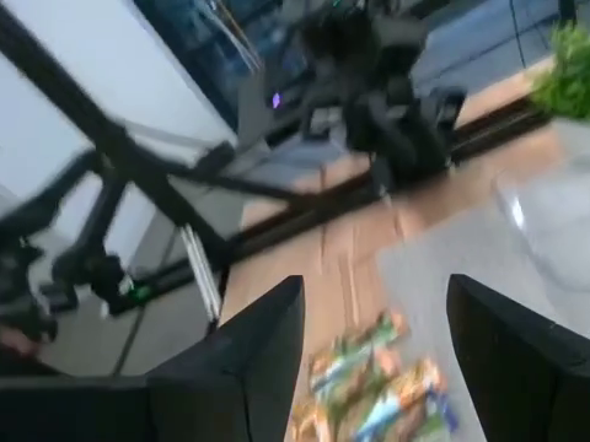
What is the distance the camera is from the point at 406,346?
0.43 m

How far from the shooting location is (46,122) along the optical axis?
2941mm

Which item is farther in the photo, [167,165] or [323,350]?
[167,165]

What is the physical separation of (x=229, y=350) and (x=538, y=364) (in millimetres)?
50

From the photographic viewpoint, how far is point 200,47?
11.002ft

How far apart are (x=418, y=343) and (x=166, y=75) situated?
3.32 metres

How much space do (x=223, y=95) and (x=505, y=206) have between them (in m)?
3.35

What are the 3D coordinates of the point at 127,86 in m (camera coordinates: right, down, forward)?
(-1.266, -1.024, 3.170)

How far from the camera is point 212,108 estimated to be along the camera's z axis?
136.76 inches

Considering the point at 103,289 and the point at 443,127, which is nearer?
the point at 443,127

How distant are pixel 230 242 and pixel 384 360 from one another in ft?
1.30

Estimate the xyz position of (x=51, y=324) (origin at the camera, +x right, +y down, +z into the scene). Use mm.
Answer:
(-404, 174, 704)

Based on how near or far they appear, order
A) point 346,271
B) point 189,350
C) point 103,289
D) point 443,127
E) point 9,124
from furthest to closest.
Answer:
1. point 9,124
2. point 103,289
3. point 346,271
4. point 443,127
5. point 189,350

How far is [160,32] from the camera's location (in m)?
3.21

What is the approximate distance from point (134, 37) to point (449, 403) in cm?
342.5

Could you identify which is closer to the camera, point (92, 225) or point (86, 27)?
point (92, 225)

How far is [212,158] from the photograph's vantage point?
27.31 inches

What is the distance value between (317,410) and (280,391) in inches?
15.29

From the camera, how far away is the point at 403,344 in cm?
42.9

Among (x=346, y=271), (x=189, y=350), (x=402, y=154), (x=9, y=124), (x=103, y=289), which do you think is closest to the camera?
(x=189, y=350)

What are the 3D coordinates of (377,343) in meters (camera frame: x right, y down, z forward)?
(0.095, 0.140, 0.448)

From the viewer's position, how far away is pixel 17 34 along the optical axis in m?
0.53

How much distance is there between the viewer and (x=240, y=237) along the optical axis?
0.77 metres
